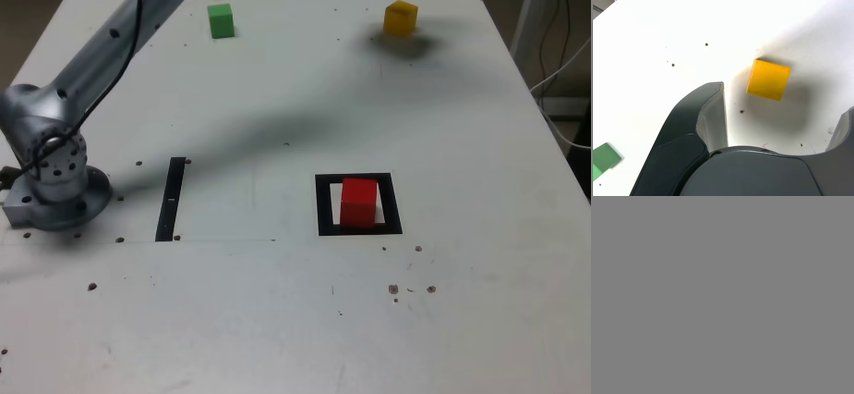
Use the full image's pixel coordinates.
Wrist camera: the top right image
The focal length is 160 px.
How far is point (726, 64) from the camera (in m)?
0.222
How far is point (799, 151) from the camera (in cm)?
23.6
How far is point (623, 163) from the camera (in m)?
0.292
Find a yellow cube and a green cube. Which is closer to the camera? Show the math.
Yellow cube: pixel (768, 79), depth ≈ 18.5 cm
Green cube: pixel (603, 160), depth ≈ 26.6 cm
Compare the depths: 18.5 < 26.6
Answer: yellow cube
